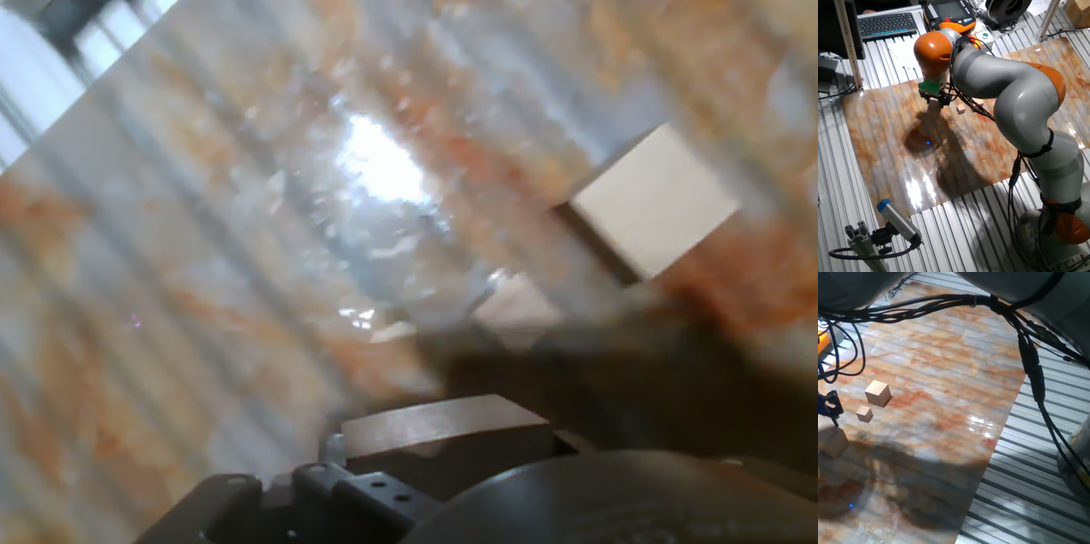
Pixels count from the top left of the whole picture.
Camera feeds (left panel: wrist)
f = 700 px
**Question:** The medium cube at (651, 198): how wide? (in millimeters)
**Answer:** Around 50 mm, I'd say.

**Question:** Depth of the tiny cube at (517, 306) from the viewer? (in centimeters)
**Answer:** Estimated at 32.7 cm.

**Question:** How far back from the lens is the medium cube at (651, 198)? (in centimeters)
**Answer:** It's about 30.4 cm away.

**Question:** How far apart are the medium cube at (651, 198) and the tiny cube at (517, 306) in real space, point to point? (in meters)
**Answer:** Just about 0.073 m.

